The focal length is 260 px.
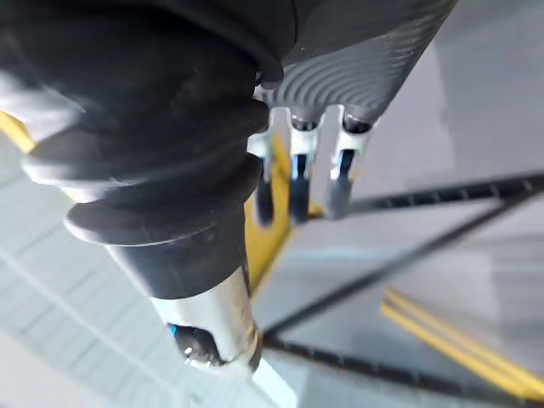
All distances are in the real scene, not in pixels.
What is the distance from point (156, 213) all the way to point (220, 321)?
146 millimetres

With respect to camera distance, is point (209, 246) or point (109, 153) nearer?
point (109, 153)

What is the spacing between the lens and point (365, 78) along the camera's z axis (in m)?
0.082

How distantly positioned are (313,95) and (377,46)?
2.6 centimetres

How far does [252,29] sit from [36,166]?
53 millimetres

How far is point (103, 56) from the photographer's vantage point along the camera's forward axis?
43 millimetres

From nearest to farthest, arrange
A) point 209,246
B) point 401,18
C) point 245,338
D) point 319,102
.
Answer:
point 401,18
point 319,102
point 209,246
point 245,338

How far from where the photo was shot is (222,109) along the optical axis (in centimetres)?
6.1

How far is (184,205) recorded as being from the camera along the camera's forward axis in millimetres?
71

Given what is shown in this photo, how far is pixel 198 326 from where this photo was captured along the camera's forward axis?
0.188 m

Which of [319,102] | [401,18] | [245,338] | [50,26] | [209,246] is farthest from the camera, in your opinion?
[245,338]

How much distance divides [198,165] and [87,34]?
0.030 meters

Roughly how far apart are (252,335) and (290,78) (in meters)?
0.217

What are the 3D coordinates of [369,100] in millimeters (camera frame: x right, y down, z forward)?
(38, -42, 94)

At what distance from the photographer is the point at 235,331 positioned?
0.208m

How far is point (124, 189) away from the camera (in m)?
0.063

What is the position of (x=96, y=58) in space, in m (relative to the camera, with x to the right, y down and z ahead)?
(-0.029, -0.026, 0.043)

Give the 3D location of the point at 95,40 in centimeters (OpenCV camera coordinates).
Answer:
(-2.8, -2.9, 4.2)

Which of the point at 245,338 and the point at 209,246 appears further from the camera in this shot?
the point at 245,338

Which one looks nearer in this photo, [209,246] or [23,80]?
[23,80]

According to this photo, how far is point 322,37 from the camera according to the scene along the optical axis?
0.063 meters

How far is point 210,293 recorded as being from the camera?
0.555 feet

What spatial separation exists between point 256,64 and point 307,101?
0.038 meters
